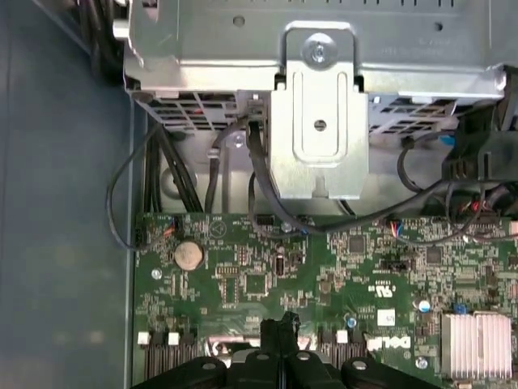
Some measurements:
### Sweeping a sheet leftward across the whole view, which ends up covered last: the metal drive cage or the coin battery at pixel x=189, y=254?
the coin battery

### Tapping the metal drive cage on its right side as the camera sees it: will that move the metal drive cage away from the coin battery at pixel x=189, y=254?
no

